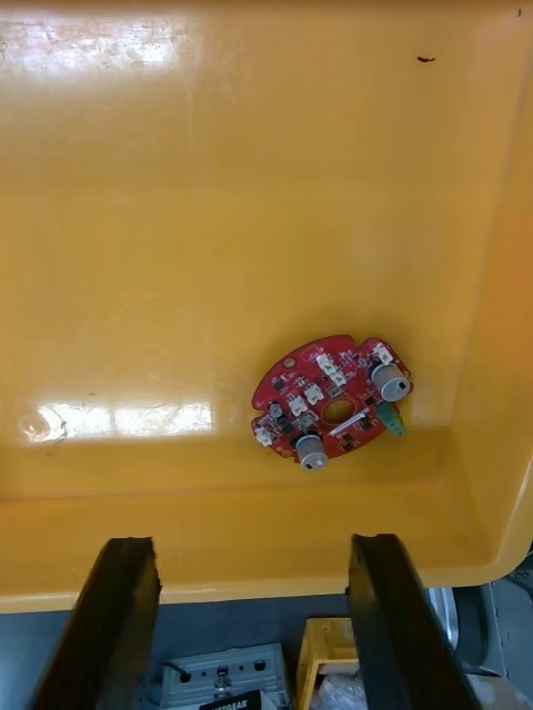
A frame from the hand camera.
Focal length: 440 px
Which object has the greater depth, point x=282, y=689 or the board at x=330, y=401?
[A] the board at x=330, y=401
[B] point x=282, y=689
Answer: B
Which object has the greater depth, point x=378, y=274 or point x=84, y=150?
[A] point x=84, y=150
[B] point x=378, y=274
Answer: B
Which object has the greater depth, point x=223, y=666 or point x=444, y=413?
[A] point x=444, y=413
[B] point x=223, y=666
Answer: B
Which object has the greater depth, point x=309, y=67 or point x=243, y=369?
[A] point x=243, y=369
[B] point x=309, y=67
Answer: A
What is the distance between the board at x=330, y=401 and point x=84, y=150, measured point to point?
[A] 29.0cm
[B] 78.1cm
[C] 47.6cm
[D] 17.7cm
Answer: D
